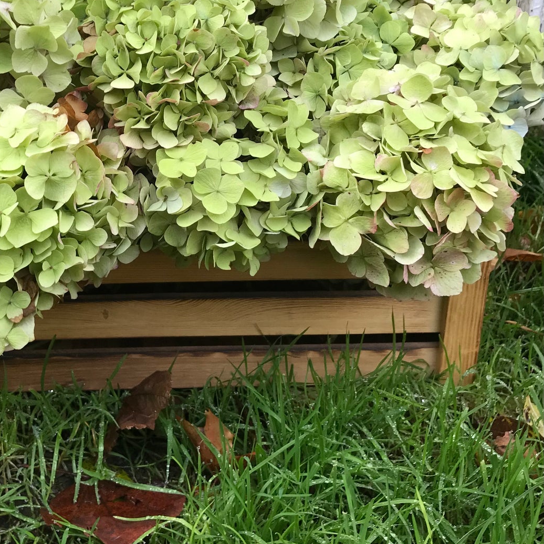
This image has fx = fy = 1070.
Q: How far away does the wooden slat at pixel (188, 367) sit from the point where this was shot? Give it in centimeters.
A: 84.5
